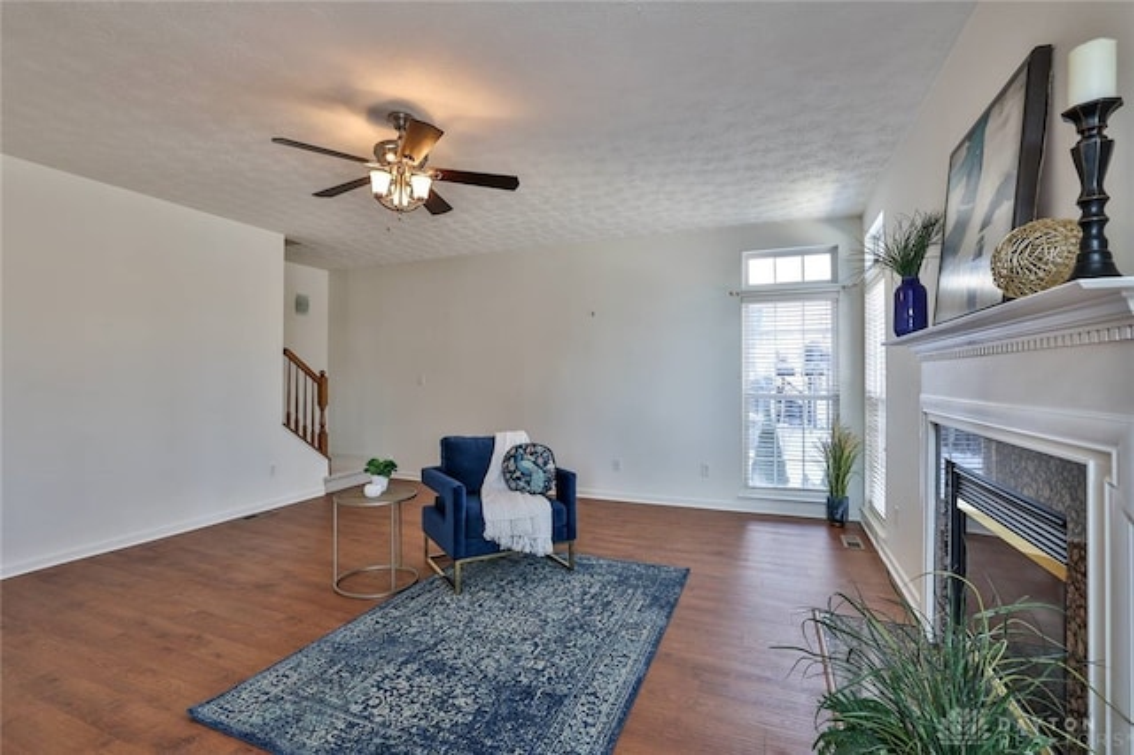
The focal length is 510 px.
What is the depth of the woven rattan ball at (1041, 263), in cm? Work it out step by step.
Edges: (991, 258), (1077, 258)
True size ≈ 21.0 cm
Size in the image = 1077 − 991 = 86 px
Depth = focal length × true size / size in the image = 510 × 21.0 / 86 = 124.5 cm
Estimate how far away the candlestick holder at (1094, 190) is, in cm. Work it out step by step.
Edges: (1090, 100), (1099, 278)
True size ≈ 38.7 cm
Size in the image = √((1099 − 1090)² + (278 − 100)²) = 178 px
Depth = focal length × true size / size in the image = 510 × 38.7 / 178 = 110.9 cm
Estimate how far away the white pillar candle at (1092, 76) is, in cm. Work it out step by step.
Edges: (1092, 39), (1092, 101)
True size ≈ 13.2 cm
Size in the image = 101 − 39 = 62 px
Depth = focal length × true size / size in the image = 510 × 13.2 / 62 = 108.6 cm
